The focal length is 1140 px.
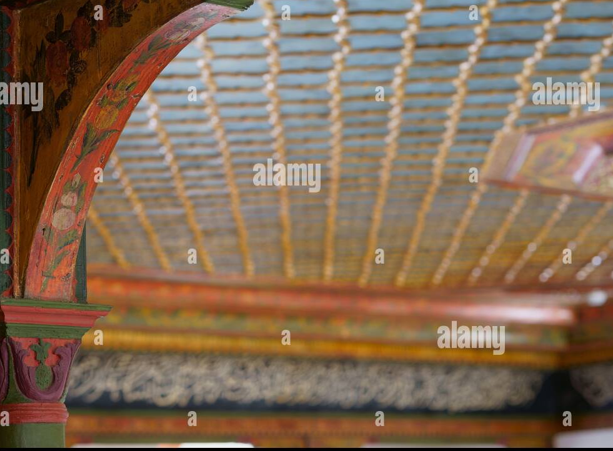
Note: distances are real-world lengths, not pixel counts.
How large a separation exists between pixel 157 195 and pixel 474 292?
14.3 feet

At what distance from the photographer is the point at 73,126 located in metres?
3.00

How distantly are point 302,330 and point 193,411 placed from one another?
4.14 feet

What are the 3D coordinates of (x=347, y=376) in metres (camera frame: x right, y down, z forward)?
(0.38, 1.39, 10.49)

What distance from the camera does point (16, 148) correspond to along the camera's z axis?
10.3 feet

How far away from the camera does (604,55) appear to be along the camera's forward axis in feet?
16.6

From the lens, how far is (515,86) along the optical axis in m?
5.39

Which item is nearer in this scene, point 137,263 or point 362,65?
point 362,65

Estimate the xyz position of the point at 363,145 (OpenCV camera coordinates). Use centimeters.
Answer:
(31, -43, 614)

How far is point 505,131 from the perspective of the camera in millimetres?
6089

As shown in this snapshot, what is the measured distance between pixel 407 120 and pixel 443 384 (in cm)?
572

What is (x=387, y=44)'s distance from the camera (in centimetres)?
484

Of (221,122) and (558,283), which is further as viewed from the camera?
(558,283)

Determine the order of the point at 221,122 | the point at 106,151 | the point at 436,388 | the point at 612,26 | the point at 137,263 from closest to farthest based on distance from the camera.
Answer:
the point at 106,151 < the point at 612,26 < the point at 221,122 < the point at 137,263 < the point at 436,388

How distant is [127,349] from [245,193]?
294 centimetres

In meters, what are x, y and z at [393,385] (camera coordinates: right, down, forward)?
(0.82, 1.50, 10.76)

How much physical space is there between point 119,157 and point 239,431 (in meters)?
4.32

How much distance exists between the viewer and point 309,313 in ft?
33.3

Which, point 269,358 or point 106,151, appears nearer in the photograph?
point 106,151

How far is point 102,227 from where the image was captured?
752 cm

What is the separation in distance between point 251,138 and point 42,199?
2927 mm

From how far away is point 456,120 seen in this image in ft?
19.1

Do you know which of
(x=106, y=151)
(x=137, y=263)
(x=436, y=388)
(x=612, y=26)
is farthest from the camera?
(x=436, y=388)
